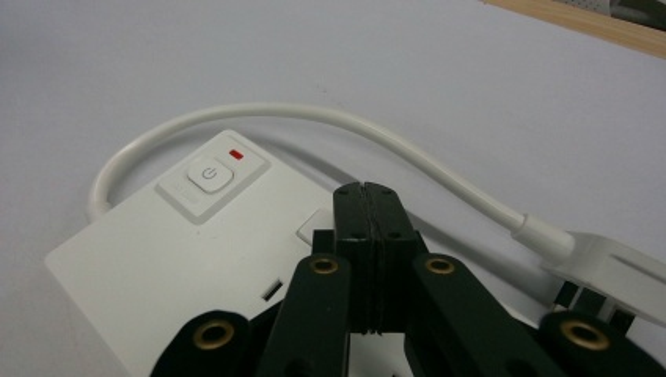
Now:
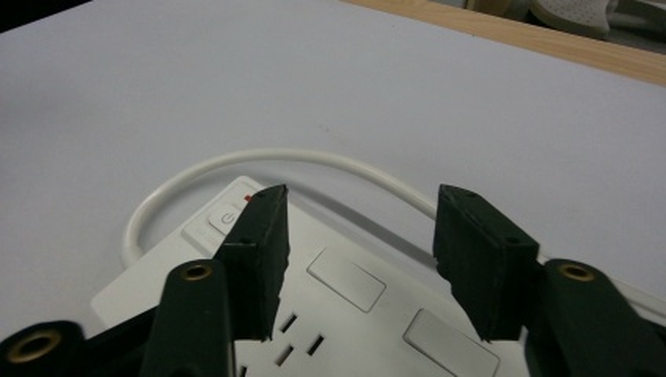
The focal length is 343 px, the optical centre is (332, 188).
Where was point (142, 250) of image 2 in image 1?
[110, 205]
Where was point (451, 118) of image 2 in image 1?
[458, 85]
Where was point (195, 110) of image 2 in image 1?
[179, 61]
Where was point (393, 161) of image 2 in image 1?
[394, 125]
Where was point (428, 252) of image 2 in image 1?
[428, 223]
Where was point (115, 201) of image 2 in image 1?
[83, 153]
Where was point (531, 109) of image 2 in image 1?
[543, 81]
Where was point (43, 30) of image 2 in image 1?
out of view
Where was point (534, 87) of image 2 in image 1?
[547, 58]
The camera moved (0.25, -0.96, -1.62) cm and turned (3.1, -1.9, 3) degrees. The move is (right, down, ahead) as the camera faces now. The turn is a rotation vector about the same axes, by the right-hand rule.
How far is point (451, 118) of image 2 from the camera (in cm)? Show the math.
Match in image 1: (458, 85)
Lens distortion: small
Corrected for the turn = (458, 85) rotated by (-3.1, 1.9, -3) degrees = (464, 97)
Disparity in y = 97 - 118 = -21 px
Pixels from centre = 97 - 188 = -91 px
Depth = (focal length * move down - pixels from centre * move ahead) / disparity = (343 * (-0.96) - (-91) * (-1.62)) / (-21) = (-329.28 - 147.42) / (-21) = -476.7 / (-21) = 22.7 cm
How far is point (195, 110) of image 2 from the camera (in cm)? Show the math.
Match in image 1: (179, 61)
Lens distortion: small
Corrected for the turn = (179, 61) rotated by (-3.1, 1.9, -3) degrees = (189, 91)
Disparity in y = 91 - 110 = -19 px
Pixels from centre = 91 - 188 = -97 px
Depth = (focal length * move down - pixels from centre * move ahead) / disparity = (343 * (-0.96) - (-97) * (-1.62)) / (-19) = (-329.28 - 157.14) / (-19) = -486.42 / (-19) = 25.6 cm
